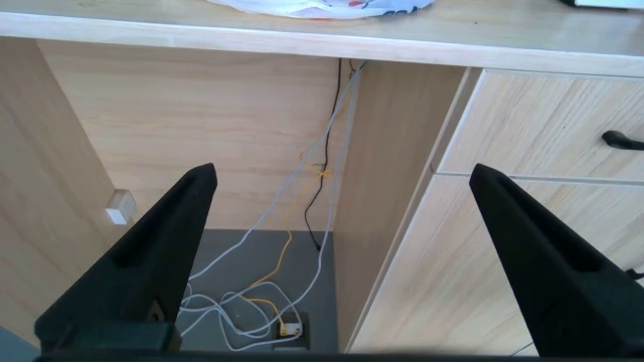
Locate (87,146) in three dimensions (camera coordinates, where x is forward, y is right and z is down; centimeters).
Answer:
(94.3, -66.0, -11.6)

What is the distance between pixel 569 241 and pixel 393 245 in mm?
417

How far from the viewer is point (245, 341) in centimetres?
102.7

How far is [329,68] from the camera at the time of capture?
0.81 meters

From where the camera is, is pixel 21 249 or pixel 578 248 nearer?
pixel 578 248

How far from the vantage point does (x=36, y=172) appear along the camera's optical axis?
30.31 inches

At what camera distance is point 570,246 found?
3.52 inches

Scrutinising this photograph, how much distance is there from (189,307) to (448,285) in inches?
32.96

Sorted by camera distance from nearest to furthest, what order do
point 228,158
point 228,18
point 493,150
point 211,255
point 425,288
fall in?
point 228,18
point 493,150
point 425,288
point 228,158
point 211,255

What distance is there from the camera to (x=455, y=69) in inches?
12.34

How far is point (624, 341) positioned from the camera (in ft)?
0.22

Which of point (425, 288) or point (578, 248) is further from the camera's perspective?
point (425, 288)

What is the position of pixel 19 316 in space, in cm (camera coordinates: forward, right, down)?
(74.3, -66.1, 27.8)

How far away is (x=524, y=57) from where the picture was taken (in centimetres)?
26.7

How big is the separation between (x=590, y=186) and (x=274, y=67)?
0.65 metres

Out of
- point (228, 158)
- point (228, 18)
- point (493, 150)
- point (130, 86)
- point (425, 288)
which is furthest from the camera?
point (228, 158)

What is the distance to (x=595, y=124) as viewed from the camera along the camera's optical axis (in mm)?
320

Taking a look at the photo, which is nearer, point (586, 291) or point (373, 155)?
point (586, 291)

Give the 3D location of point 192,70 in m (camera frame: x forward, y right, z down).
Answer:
(0.809, -0.314, -0.278)

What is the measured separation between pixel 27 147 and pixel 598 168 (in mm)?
1018

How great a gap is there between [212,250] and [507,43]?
112.5 cm

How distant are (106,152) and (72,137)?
109 mm

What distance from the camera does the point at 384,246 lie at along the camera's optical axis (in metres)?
0.54
